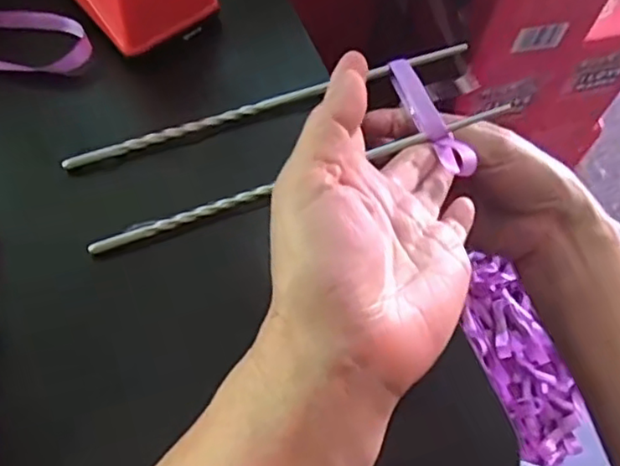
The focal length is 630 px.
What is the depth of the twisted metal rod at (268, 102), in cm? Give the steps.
Edge pixels: (61, 166), (467, 44)
Physical size ≈ 22.2 cm
Size in pixels = √((467 - 61)² + (166 - 44)²) = 424 px
Depth = focal length · physical size / size in pixels = 630 · 22.2 / 424 = 33.0 cm
